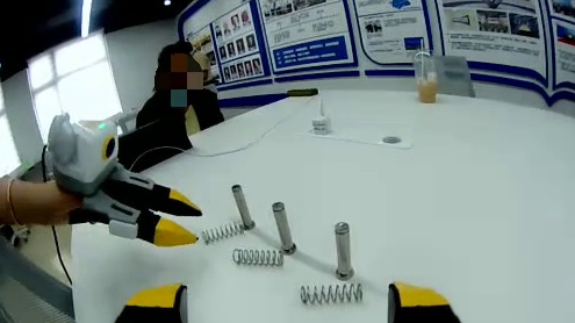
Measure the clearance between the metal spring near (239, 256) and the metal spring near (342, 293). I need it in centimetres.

4 centimetres

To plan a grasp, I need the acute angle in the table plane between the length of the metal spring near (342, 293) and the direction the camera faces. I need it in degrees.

78 deg

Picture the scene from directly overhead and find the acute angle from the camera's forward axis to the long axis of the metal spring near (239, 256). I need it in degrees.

76 deg

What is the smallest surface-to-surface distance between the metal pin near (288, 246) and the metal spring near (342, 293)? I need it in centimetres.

5 centimetres

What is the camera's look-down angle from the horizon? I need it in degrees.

23 deg

